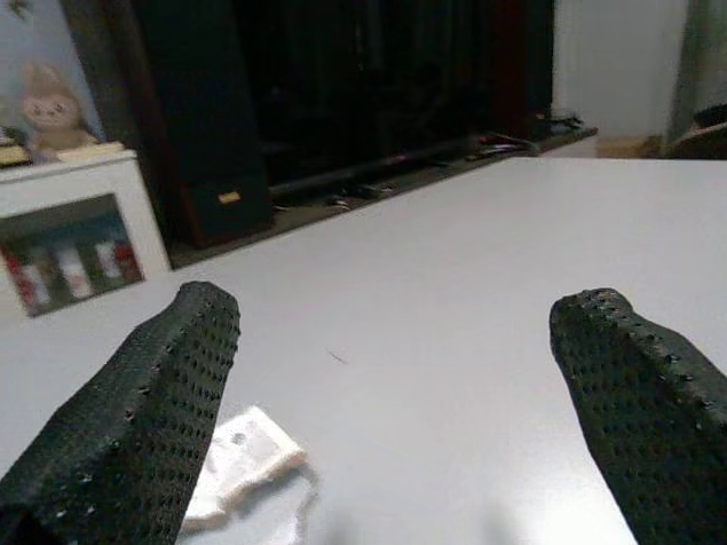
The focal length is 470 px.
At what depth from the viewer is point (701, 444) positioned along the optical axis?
61 mm

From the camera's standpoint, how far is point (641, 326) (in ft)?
0.26

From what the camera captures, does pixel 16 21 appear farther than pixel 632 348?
Yes

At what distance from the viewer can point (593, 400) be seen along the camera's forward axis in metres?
0.09

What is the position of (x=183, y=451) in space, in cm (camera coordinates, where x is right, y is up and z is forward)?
(-2.8, -2.8, 7.4)

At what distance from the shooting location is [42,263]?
94.1 centimetres

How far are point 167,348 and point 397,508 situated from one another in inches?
8.22

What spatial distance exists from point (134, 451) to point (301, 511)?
214mm

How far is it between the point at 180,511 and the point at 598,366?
7.5 centimetres

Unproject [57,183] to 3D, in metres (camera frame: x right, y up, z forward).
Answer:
(-0.604, 0.175, 0.910)

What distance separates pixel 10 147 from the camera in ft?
3.36

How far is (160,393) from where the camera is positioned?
0.07m

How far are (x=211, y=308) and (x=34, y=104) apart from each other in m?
1.26

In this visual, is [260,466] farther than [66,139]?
No

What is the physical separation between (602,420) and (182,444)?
7.2cm

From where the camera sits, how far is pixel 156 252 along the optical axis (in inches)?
40.62

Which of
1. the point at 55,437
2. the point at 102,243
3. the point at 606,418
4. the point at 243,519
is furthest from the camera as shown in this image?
the point at 102,243

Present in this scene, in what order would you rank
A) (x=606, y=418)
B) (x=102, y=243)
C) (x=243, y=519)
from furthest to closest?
(x=102, y=243) > (x=243, y=519) > (x=606, y=418)

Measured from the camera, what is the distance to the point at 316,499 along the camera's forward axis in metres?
0.26

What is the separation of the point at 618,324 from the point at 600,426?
1.9 cm

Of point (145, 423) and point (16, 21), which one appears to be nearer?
point (145, 423)

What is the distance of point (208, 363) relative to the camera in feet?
0.28

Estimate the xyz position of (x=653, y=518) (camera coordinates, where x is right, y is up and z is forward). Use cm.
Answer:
(4.4, -3.7, 7.1)
